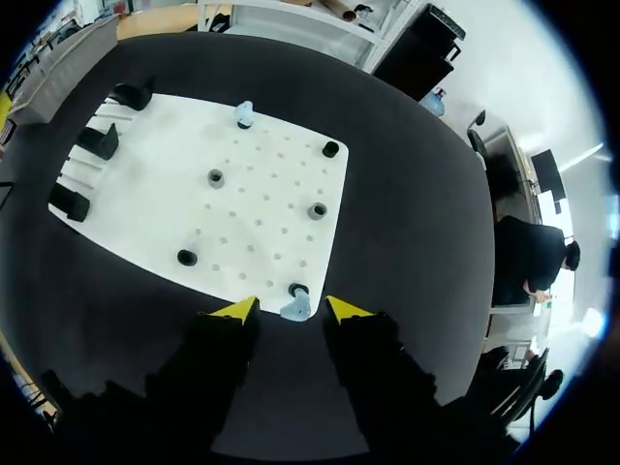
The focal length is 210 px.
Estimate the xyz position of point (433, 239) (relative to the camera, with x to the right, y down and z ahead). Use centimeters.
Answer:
(16.2, 1.6, 20.6)

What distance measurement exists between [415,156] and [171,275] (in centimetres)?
29.5

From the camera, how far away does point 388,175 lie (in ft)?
0.670

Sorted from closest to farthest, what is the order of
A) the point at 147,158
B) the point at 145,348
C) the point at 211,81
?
1. the point at 145,348
2. the point at 147,158
3. the point at 211,81

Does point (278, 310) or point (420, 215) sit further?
point (420, 215)

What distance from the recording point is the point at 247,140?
0.527 feet

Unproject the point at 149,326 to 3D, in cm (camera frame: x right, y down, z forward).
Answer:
(-11.3, 7.7, 11.1)

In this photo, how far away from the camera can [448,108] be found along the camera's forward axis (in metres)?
1.325

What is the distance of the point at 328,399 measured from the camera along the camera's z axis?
135 mm

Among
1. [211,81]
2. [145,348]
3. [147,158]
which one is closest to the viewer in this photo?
[145,348]

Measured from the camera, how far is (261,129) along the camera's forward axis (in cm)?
16.6

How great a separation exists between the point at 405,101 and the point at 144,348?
456 mm

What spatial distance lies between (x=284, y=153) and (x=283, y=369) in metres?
0.179

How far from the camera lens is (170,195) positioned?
134 millimetres

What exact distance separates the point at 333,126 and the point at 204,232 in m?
0.164

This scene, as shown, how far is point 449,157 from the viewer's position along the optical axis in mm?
264

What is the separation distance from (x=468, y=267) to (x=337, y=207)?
0.784ft

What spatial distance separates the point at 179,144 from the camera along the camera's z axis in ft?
0.471

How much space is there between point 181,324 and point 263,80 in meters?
0.252

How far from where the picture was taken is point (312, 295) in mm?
149

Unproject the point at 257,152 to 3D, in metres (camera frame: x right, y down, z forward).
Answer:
(-0.034, -0.061, 0.161)

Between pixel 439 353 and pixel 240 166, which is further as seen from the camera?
pixel 439 353

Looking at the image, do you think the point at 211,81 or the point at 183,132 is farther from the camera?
the point at 211,81
